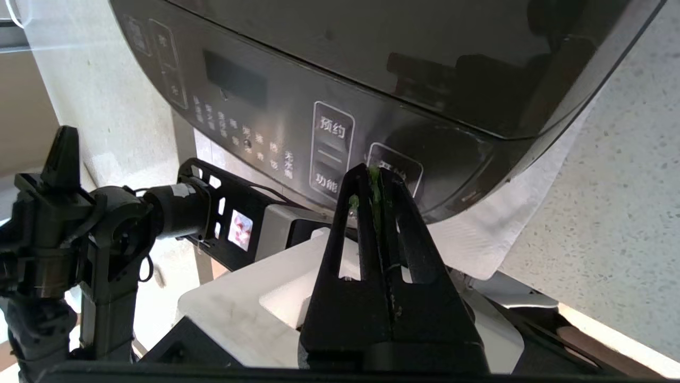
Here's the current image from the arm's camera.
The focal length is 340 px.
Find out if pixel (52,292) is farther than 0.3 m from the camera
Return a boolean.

True

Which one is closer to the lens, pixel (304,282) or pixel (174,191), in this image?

Pixel (304,282)

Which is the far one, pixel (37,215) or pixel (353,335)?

Pixel (37,215)

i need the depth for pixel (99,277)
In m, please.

0.434 m

